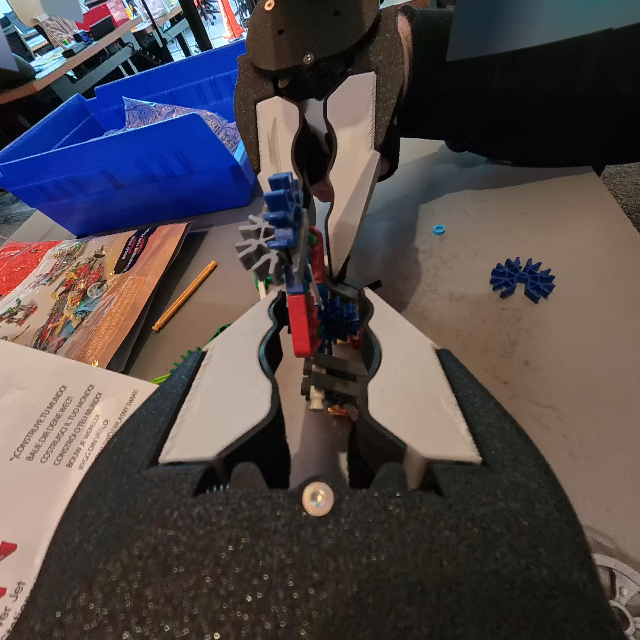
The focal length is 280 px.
How far off is pixel <210, 345> from pixel <336, 41>?
a) 9 cm b) 54 cm c) 16 cm d) 29 cm
Answer: c
How far off is pixel <521, 75> from pixel <474, 85>?
a) 3 cm b) 2 cm c) 1 cm
Answer: a
How far off is pixel <91, 505> from pixel <529, 125>?
a) 17 cm b) 71 cm c) 35 cm
Answer: c
Quick one: depth of pixel <336, 41>?
a) 14 cm b) 8 cm
Answer: a
What's the depth of pixel <91, 505> in this frame?
a) 2 cm b) 1 cm c) 5 cm d) 3 cm
Answer: c
What is the distance between the camera and pixel <220, 114>?
a) 74 cm b) 42 cm c) 232 cm d) 131 cm
Answer: b
What's the camera's distance to pixel <210, 345>?
a) 2 cm b) 5 cm c) 3 cm d) 10 cm
Answer: d
